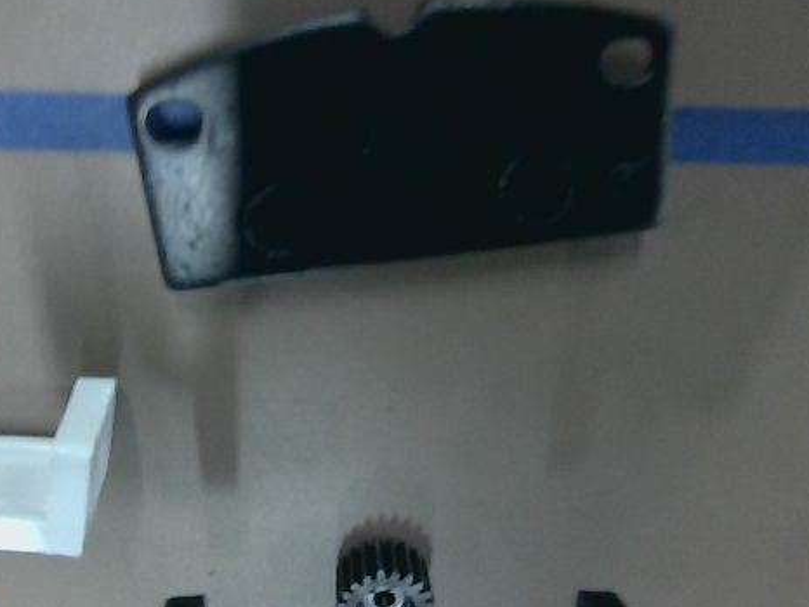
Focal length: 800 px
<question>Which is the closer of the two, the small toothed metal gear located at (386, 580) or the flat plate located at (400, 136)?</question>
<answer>flat plate</answer>
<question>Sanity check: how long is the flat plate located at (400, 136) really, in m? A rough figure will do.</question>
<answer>0.09</answer>
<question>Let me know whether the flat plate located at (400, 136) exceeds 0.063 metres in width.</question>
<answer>no</answer>
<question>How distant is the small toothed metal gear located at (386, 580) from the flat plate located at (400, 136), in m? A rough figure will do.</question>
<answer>0.09</answer>
